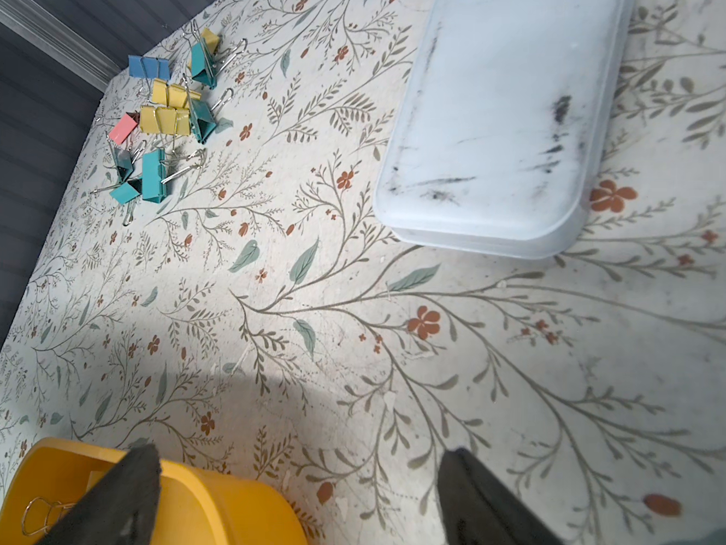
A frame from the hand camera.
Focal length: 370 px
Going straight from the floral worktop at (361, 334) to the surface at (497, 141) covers 109 mm.
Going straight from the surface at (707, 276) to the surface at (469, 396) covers 89 mm.
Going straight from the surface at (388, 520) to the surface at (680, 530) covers 98 mm.
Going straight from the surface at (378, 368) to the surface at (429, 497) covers 56 mm.
